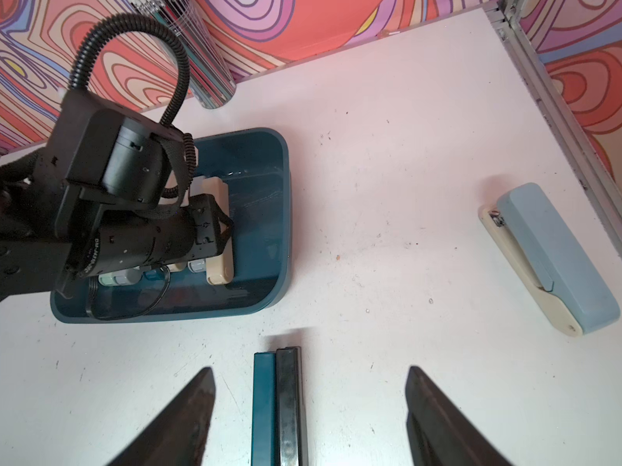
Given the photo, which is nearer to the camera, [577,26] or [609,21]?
[609,21]

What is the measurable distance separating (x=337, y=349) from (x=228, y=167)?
320 mm

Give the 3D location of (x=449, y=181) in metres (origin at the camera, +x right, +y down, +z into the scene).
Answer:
(0.196, -0.069, 0.368)

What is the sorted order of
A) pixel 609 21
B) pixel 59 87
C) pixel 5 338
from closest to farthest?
pixel 609 21
pixel 5 338
pixel 59 87

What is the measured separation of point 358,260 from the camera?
0.36 m

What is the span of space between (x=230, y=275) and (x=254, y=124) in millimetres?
268

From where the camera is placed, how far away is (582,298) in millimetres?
245

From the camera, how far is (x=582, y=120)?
0.39 meters

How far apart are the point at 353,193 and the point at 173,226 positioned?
24.4 centimetres

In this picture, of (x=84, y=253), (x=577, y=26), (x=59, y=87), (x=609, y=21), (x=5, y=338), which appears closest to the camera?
(x=84, y=253)

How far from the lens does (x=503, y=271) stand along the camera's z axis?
0.32m

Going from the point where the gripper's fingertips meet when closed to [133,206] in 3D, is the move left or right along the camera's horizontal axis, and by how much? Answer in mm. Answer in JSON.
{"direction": "left", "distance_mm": 145}

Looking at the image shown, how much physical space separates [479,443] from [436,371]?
0.28 meters

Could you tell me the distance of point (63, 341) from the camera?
421 millimetres

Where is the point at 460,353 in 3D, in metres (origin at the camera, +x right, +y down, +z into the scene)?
(0.171, 0.129, 0.297)

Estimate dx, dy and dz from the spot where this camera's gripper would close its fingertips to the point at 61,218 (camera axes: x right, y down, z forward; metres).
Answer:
(-0.173, -0.060, 0.086)

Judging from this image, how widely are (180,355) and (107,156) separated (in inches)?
11.04

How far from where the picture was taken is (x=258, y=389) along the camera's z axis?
0.30 meters

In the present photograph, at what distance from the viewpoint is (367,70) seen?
47.2cm

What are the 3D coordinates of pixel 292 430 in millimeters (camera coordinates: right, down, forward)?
(-20, 201, 285)

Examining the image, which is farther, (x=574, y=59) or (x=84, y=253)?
(x=574, y=59)

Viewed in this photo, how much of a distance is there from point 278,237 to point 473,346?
282mm

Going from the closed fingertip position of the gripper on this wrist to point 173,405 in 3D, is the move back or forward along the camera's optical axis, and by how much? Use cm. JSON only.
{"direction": "back", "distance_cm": 2.0}

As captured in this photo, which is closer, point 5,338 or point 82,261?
point 82,261

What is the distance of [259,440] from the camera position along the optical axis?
288 mm

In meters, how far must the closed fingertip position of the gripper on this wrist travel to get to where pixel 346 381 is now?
0.25

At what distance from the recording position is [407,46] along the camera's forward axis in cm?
47.1
